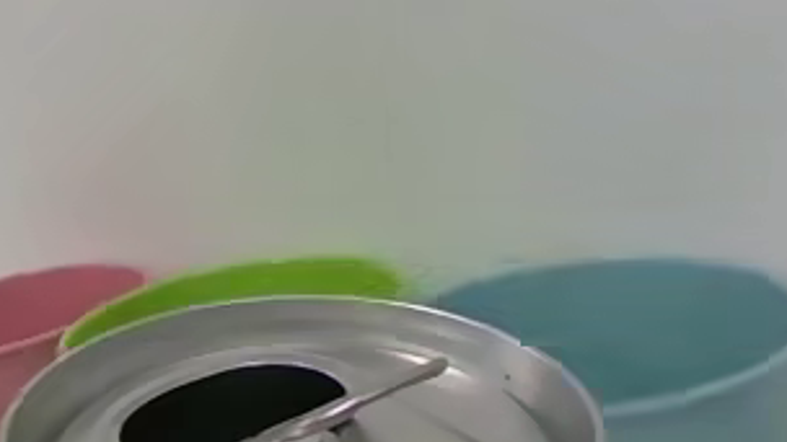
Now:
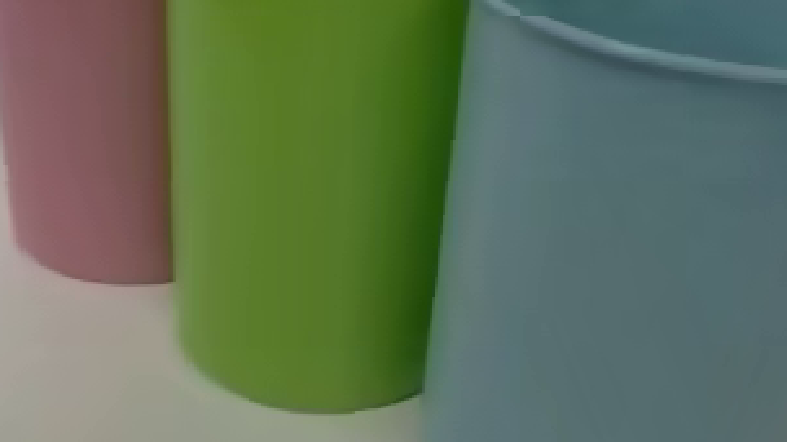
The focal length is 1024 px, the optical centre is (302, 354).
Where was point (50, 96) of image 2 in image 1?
out of view
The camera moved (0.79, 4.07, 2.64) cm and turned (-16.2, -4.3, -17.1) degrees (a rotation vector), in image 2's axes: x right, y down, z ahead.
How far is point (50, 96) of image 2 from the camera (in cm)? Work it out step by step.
Match in image 1: out of view, so can't triangulate
Estimated depth: about 52.4 cm
